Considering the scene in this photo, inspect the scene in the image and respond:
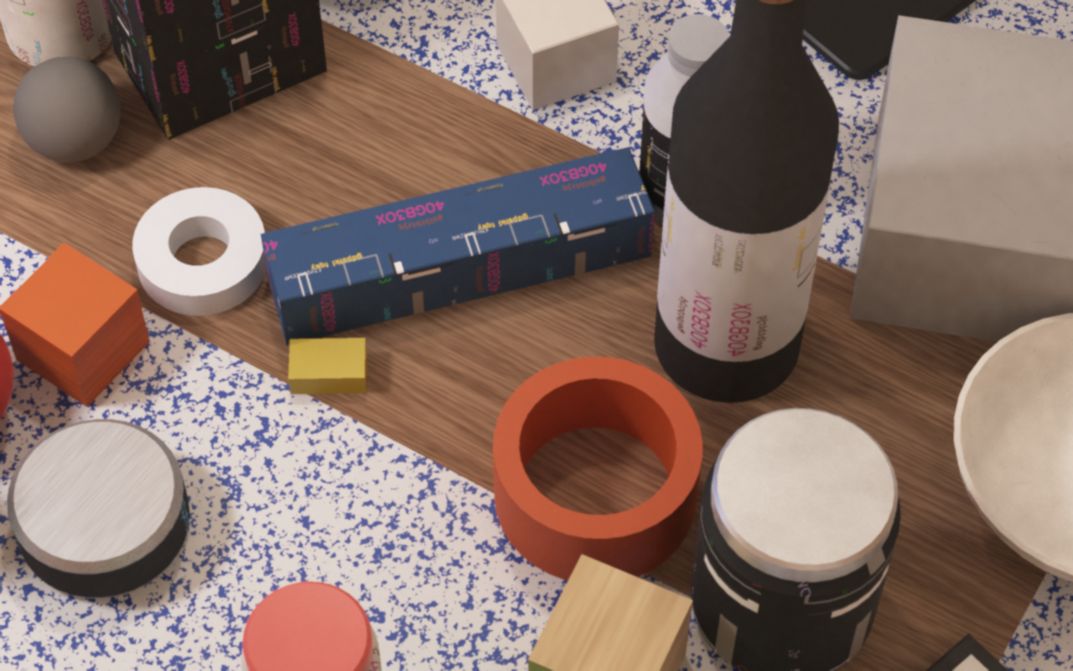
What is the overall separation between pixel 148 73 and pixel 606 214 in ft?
0.85

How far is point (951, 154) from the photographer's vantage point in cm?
120.0

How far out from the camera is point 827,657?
3.651ft

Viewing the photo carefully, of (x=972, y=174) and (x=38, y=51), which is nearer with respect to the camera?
(x=972, y=174)

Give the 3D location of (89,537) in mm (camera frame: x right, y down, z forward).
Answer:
(-213, 96, 1137)

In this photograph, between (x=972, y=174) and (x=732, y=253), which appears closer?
(x=732, y=253)

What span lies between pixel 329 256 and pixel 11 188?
198 mm

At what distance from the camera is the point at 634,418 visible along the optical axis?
1.19 metres

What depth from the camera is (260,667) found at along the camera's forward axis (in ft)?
3.37

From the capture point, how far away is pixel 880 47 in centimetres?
133.4

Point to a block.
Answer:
(75, 324)

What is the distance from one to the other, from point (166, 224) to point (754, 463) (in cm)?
36.6

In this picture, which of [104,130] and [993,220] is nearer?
[993,220]

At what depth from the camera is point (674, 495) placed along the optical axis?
1.14 meters

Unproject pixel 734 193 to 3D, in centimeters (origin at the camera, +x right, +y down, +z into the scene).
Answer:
(8.9, -6.4, 106.8)

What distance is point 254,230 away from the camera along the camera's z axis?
4.109 ft

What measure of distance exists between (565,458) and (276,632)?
8.62 inches

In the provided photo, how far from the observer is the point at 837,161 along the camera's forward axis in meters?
1.30
